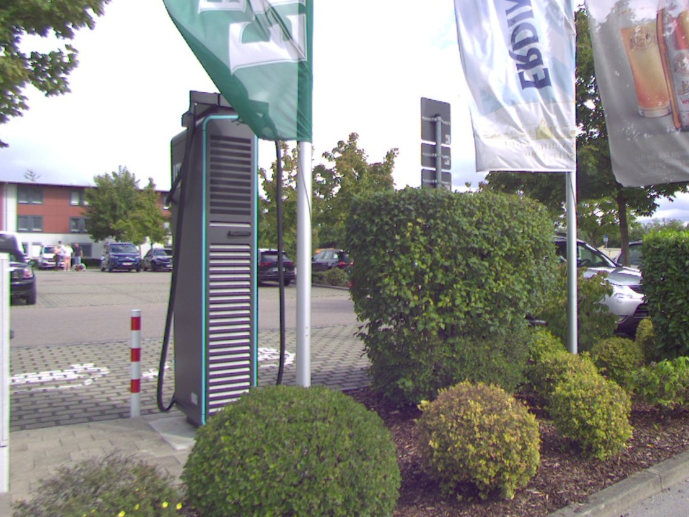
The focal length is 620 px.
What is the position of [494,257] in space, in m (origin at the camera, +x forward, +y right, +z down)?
(4.44, 1.10, -0.01)

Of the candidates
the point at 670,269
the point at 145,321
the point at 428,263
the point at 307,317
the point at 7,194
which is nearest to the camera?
the point at 307,317

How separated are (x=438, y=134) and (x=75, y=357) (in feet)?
18.1

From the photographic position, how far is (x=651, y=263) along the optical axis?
5933 millimetres

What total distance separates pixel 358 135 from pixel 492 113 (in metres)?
18.4

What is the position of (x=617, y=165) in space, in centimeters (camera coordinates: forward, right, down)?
(789, 363, -118)

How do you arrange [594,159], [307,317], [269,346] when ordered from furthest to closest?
[594,159]
[269,346]
[307,317]

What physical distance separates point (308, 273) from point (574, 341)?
4.09 meters

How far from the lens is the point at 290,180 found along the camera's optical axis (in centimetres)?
2800

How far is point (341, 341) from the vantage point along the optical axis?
953 cm

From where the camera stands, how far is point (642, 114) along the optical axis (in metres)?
7.65

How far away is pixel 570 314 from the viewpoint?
6.57m

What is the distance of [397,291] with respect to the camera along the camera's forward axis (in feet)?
14.5

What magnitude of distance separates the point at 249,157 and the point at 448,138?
2.42 metres

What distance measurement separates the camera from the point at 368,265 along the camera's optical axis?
469 cm

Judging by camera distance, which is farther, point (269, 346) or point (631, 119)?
point (269, 346)

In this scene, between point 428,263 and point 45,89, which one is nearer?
point 428,263

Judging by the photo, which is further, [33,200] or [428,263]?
[33,200]

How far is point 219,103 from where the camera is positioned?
4.40m

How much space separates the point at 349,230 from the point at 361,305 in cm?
58

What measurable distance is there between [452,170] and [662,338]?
2.67m

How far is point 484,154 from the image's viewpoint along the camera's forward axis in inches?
214

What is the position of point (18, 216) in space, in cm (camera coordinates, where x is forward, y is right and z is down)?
(6721, -3386, -428)
